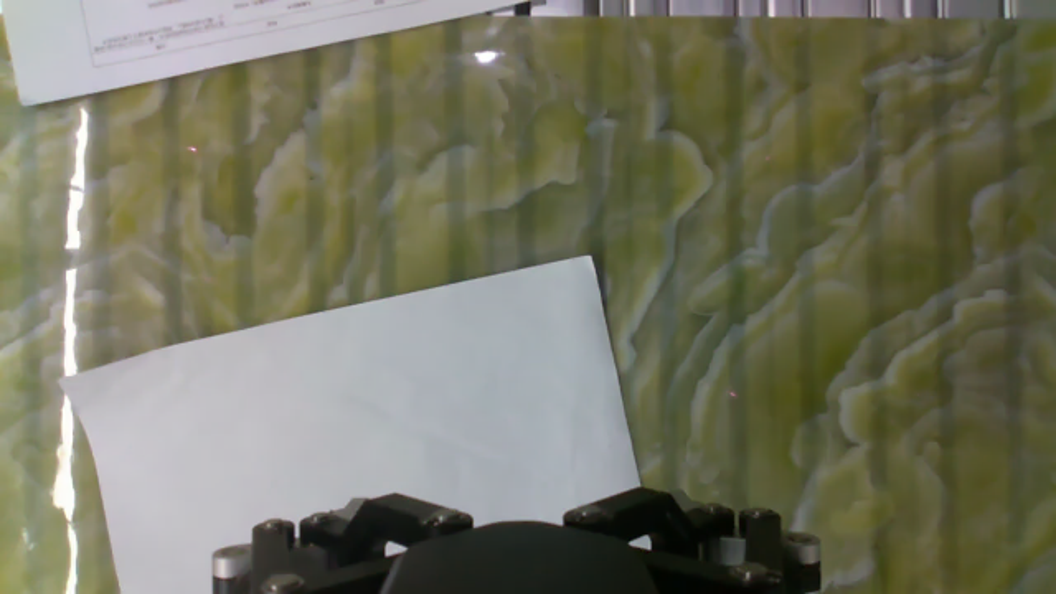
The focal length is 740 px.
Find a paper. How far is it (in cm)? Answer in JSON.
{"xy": [431, 395], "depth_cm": 41.9}
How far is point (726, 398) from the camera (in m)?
0.42
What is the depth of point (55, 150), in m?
0.42
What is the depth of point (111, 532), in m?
0.42
